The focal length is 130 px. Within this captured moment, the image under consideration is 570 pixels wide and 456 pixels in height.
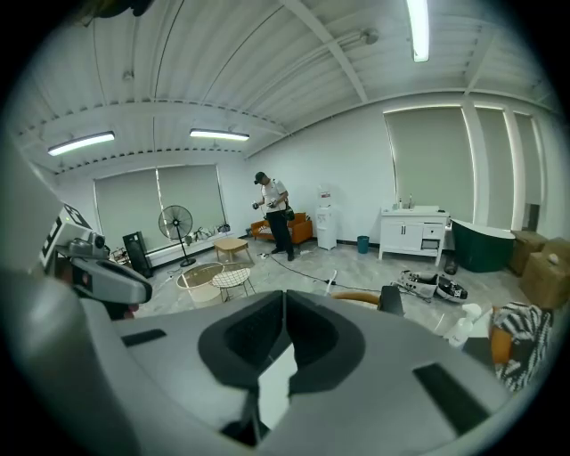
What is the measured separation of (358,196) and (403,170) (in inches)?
36.57

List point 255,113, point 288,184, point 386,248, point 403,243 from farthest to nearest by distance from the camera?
point 288,184
point 255,113
point 386,248
point 403,243

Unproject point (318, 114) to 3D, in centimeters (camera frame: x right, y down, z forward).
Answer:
(68.7, -223.2, 214.6)

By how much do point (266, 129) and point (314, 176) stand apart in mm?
1437

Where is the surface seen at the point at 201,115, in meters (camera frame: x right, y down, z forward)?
(-1.255, -1.726, 1.514)

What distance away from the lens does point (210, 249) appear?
356.0 centimetres

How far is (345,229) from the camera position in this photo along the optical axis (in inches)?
103.32

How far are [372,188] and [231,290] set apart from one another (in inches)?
111.72

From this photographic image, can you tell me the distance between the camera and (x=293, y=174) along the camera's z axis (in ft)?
10.34

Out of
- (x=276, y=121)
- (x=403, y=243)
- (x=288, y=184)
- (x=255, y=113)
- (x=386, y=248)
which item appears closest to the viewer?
(x=403, y=243)

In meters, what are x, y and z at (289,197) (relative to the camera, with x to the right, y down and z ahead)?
(0.142, -0.787, 3.432)

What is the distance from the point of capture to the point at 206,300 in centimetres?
134.1

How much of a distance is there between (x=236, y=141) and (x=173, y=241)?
3.17 m

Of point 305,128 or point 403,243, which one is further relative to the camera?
point 305,128

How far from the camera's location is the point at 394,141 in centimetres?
166.0

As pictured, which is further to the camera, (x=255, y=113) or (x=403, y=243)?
(x=255, y=113)

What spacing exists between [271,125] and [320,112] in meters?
1.04

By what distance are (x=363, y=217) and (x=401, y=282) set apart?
1396 mm

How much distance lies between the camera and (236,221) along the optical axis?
4.23 metres

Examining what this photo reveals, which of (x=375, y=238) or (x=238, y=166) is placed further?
(x=238, y=166)

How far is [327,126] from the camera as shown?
229.9cm

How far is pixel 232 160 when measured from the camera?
389.3 centimetres

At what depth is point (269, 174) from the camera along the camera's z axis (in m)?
3.68
